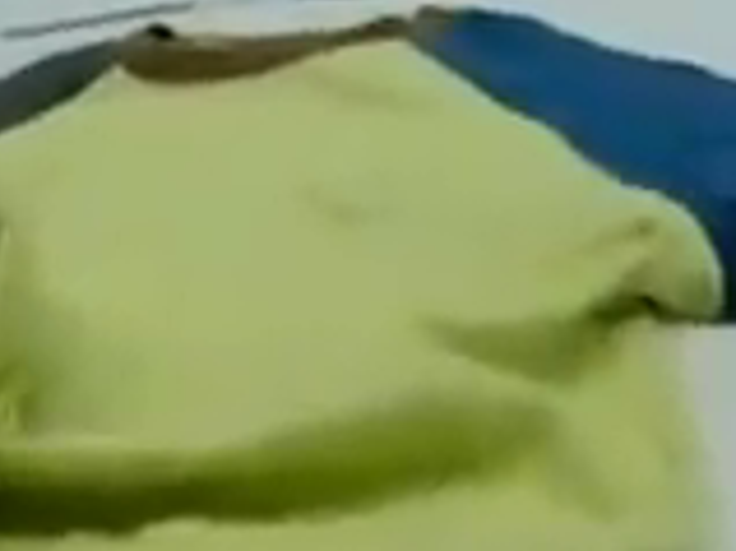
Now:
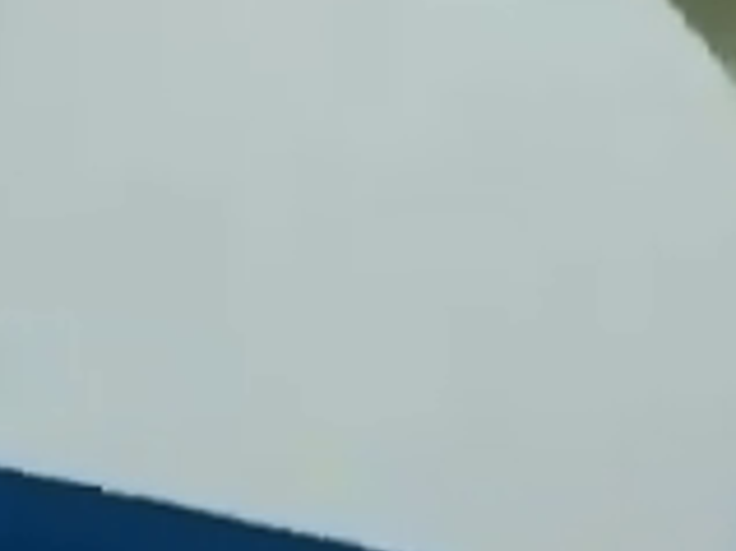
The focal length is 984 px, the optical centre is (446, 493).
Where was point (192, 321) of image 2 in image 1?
out of view
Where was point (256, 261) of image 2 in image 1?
out of view
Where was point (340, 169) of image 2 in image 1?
out of view
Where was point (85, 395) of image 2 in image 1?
out of view
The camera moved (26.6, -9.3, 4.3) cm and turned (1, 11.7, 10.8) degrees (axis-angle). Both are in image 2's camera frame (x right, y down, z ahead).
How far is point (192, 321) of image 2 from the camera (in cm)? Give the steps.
Match in image 1: out of view, so can't triangulate
Depth ≈ 24.4 cm
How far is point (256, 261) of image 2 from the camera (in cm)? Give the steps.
Match in image 1: out of view, so can't triangulate
Depth ≈ 26.2 cm
